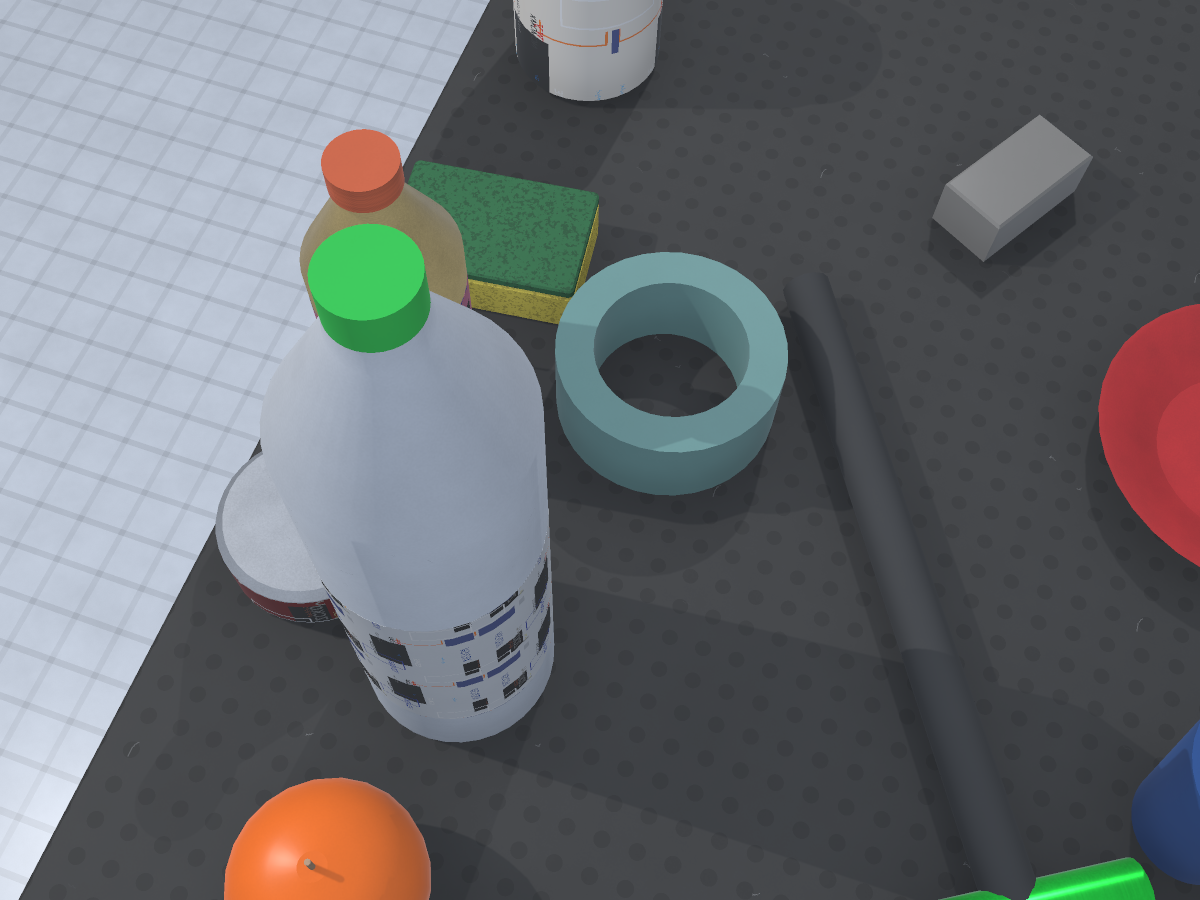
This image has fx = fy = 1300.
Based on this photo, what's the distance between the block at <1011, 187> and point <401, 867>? Estimated: 46.8 cm.
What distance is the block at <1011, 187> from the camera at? About 70.1 cm.
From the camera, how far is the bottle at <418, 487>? Roughly 37.5 cm from the viewpoint.
